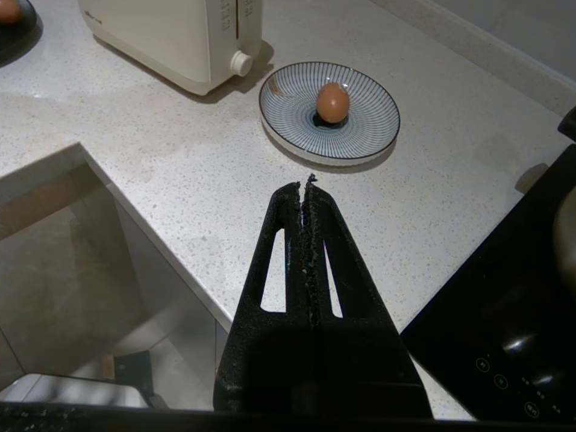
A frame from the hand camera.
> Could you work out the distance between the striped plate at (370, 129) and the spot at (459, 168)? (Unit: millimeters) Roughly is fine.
126 millimeters
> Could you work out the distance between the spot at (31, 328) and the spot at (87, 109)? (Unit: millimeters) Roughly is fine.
933 millimeters
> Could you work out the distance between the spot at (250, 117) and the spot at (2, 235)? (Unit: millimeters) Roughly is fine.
1178 millimeters
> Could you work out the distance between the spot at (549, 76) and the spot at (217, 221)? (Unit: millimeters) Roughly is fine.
558 millimeters
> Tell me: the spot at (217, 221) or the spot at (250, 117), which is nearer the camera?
The spot at (217, 221)
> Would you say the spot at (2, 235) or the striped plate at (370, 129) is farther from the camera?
The spot at (2, 235)
